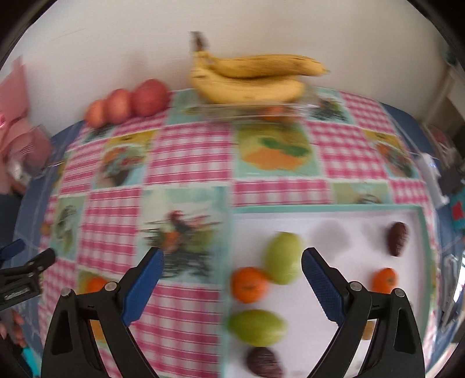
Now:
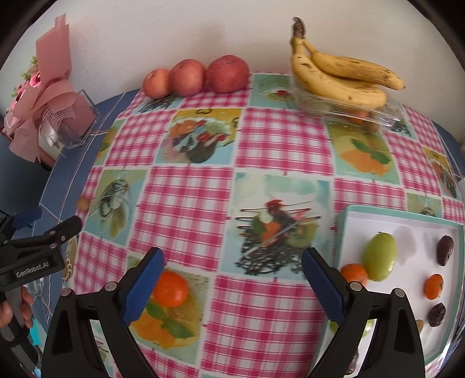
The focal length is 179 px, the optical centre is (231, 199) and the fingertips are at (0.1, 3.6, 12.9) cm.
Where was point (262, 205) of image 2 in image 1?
[163, 217]
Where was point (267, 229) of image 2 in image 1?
[168, 238]
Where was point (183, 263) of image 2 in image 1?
[111, 271]
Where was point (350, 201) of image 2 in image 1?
[250, 202]
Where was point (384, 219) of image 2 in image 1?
[294, 216]
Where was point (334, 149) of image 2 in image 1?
[239, 153]
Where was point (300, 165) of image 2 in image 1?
[199, 175]
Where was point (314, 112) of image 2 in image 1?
[217, 120]
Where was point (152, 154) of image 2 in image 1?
[90, 181]
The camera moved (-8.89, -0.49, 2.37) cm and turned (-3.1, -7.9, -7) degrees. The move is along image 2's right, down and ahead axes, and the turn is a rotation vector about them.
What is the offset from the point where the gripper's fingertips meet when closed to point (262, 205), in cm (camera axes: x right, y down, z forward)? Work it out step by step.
Match in image 1: (163, 217)
Lens distortion: small
Corrected for the turn = (163, 217) rotated by (3.1, 7.9, 7) degrees = (189, 200)
Shift in x = 189 - 262 = -73 px
Pixels from centre = 189 - 231 = -42 px
Depth = (focal length * move right - pixels from centre * move ahead) / shift = (179 * (-8.89) - (-42) * 2.37) / (-73) = (-1591.31 - (-99.54)) / (-73) = -1491.77 / (-73) = 20.4 cm
Right of the camera = (x - centre x) * depth / focal length = (262 - 231) * 20.4 / 179 = 3.5 cm
Down from the camera = (y - centre y) * depth / focal length = (205 - 199) * 20.4 / 179 = 0.7 cm
Offset = (right, down, depth) - fingertips = (3.5, 0.7, 20.4) - (0.1, 3.6, 12.9) = (3.4, -2.9, 7.5) cm
Would the fingertips close on that exact spot? no
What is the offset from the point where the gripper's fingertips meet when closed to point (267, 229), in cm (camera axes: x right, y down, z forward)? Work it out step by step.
Match in image 1: (168, 238)
Lens distortion: too large to triangulate
Estimated depth ~ 18.5 cm
Right of the camera = (x - centre x) * depth / focal length = (267 - 231) * 18.5 / 179 = 3.7 cm
Down from the camera = (y - centre y) * depth / focal length = (229 - 199) * 18.5 / 179 = 3.1 cm
Offset = (right, down, depth) - fingertips = (3.7, 3.1, 18.5) - (0.1, 3.6, 12.9) = (3.6, -0.5, 5.6) cm
Would the fingertips close on that exact spot? no
